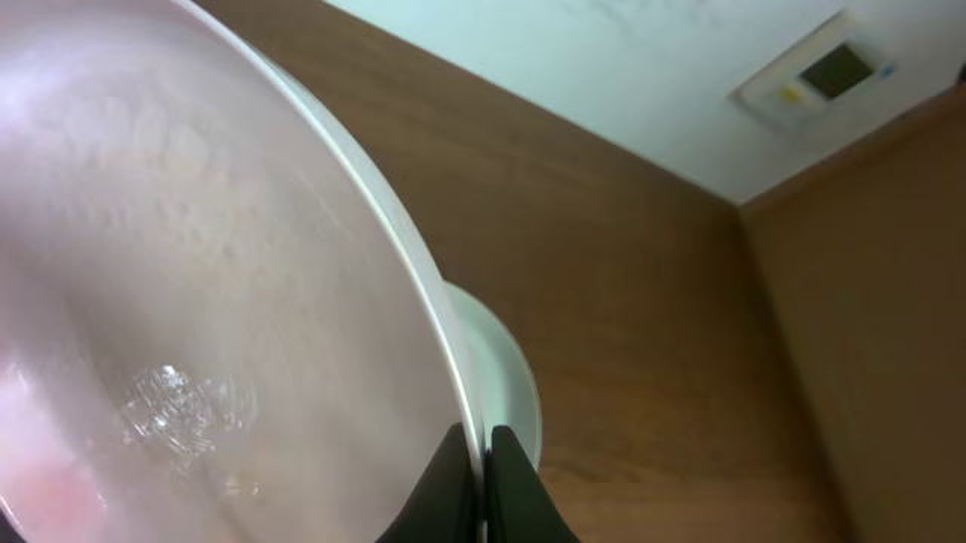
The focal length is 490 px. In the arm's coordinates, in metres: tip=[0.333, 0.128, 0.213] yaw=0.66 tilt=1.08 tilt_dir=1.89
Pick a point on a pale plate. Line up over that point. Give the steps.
Pale plate: pixel (198, 302)
Spot straight below the gripper: (402, 474)
Gap right in the image ~ -0.055 m
Gap up in the image ~ 0.039 m
Image right, in the arm's axes = (cos(yaw), sin(yaw)) = (cos(0.66), sin(0.66)) = (0.790, 0.613)
Image up, in the arm's axes = (-sin(yaw), cos(yaw)) = (-0.613, 0.790)
Move = gap right * image right + gap up * image up = -0.055 * (0.790, 0.613) + 0.039 * (-0.613, 0.790) = (-0.067, -0.003) m
New position = tip + move = (0.333, 0.128) + (-0.067, -0.003) = (0.266, 0.125) m
Length of the move = sqrt((-0.067)**2 + (-0.003)**2) = 0.067 m
Already lined up (within 0.02 m)? 0.067 >= 0.02, so no
